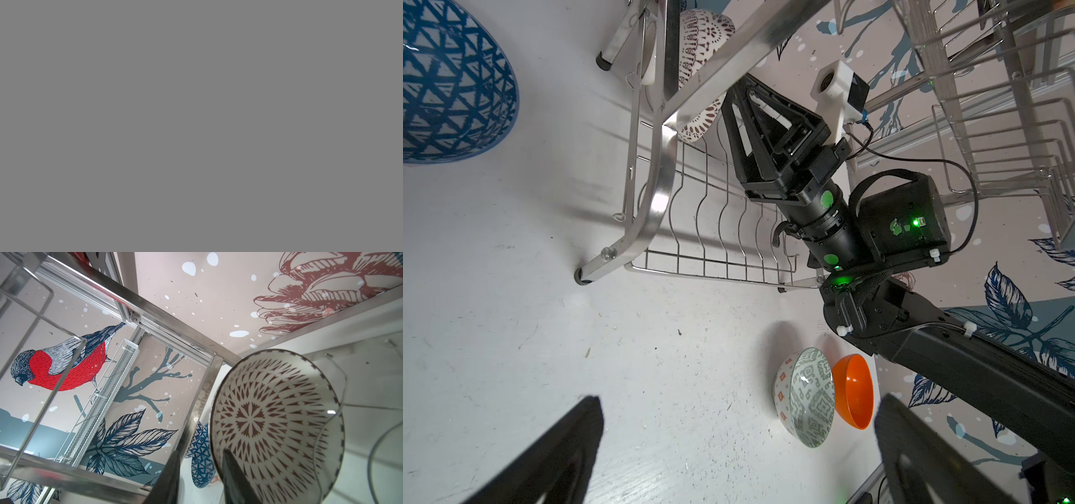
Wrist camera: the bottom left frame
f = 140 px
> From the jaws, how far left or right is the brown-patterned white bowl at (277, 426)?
Right 7.9 cm.
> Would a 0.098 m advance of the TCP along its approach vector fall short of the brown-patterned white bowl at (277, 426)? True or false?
False.
